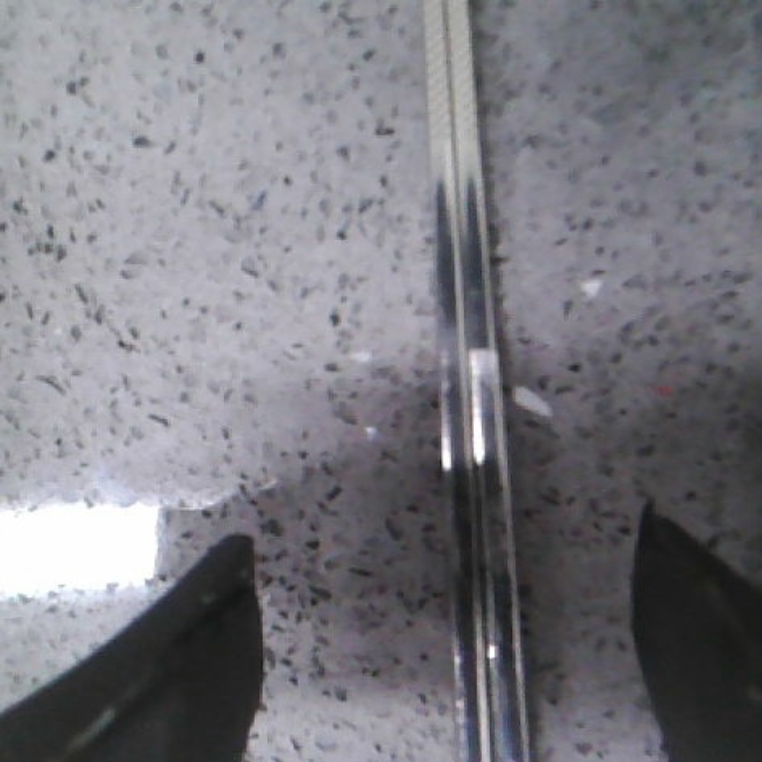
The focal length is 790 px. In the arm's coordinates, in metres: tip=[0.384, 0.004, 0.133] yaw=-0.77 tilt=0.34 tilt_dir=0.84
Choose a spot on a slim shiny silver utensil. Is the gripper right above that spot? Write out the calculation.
Slim shiny silver utensil: at (487, 619)
Spot straight below the gripper: (454, 549)
Offset right in the image ≈ 0.006 m
Offset up in the image ≈ -0.012 m
Image right, in the arm's axes = (cos(yaw), sin(yaw)) = (cos(-0.77), sin(-0.77)) = (0.718, -0.696)
Image up, in the arm's axes = (-sin(yaw), cos(yaw)) = (0.696, 0.718)
Move = offset right × image right + offset up × image up = 0.006 × (0.718, -0.696) + (-0.012) × (0.696, 0.718) = (-0.004, -0.013) m
New position = tip + move = (0.384, 0.004) + (-0.004, -0.013) = (0.380, -0.009) m
Length of the move = √((-0.004)² + (-0.013)²) = 0.014 m
Lined up (within 0.02 m)? 0.014 < 0.02, so yes
